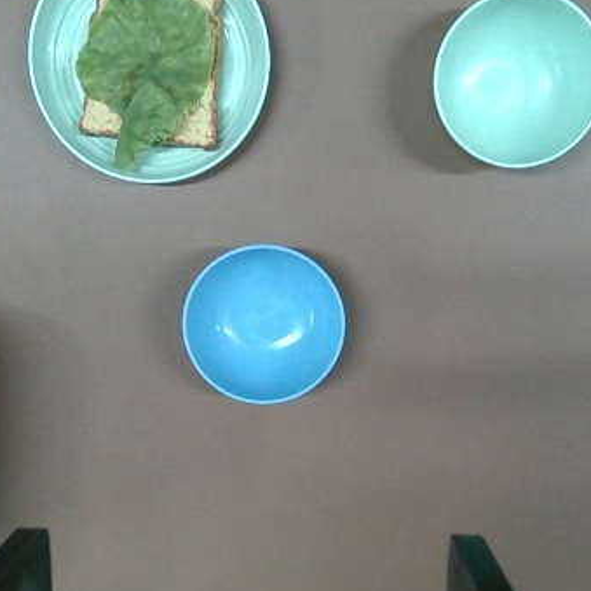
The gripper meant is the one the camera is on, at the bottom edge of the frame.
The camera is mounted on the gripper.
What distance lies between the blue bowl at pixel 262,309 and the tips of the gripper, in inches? Approx. 17.5 in
